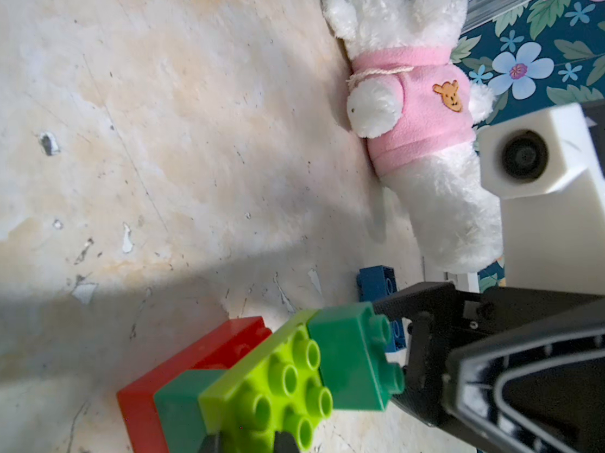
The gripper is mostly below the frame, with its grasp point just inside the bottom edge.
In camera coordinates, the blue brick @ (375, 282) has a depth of 27.6 cm.
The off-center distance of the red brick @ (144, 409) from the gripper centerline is 3.1 cm left.
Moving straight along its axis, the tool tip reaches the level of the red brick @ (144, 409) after 1.2 cm.
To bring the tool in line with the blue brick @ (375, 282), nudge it right.
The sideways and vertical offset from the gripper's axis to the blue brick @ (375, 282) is 9.4 cm right and 6.0 cm down.
